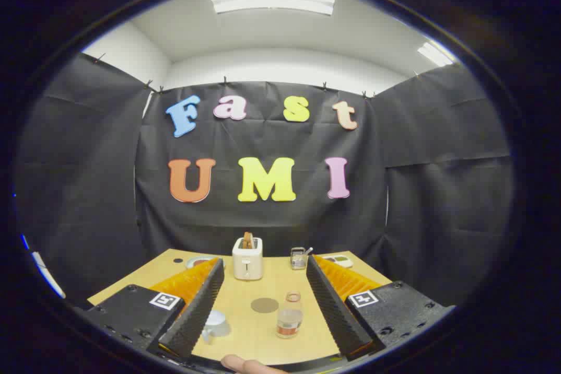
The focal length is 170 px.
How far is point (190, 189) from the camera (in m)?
0.987
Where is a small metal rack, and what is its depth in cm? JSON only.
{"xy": [298, 258], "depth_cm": 71.8}
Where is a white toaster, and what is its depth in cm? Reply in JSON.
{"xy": [248, 258], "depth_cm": 60.2}
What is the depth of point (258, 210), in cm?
100.0
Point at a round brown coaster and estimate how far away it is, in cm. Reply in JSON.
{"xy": [264, 305], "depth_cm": 43.4}
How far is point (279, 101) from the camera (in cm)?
105.1
